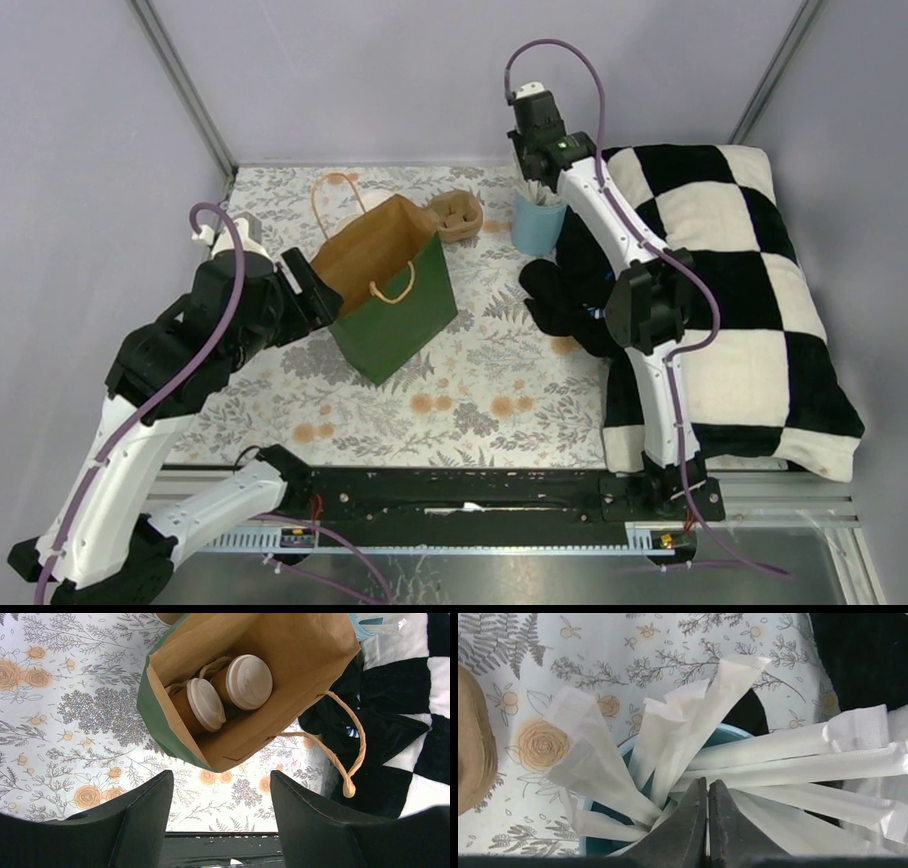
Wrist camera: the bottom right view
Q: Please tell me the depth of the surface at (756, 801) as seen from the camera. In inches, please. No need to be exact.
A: approximately 8 inches
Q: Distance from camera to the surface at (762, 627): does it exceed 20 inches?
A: no
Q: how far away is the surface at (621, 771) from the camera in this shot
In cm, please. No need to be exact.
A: approximately 14 centimetres
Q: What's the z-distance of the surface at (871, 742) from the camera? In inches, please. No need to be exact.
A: approximately 5 inches
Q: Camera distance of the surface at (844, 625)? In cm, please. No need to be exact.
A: approximately 30 centimetres
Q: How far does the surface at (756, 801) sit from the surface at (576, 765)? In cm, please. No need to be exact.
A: approximately 10 centimetres
